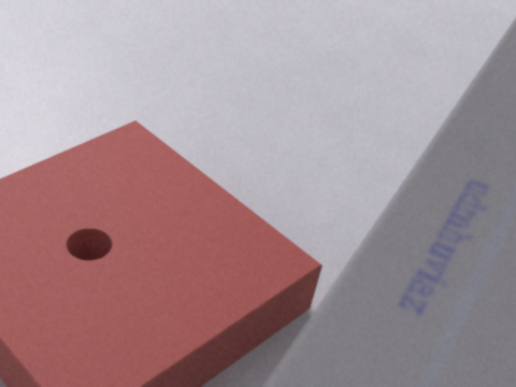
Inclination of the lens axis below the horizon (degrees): 40°
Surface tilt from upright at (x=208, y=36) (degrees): 90°
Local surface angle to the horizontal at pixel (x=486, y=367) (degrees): 0°
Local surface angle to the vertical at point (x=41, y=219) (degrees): 90°
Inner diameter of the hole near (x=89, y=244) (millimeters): 16mm
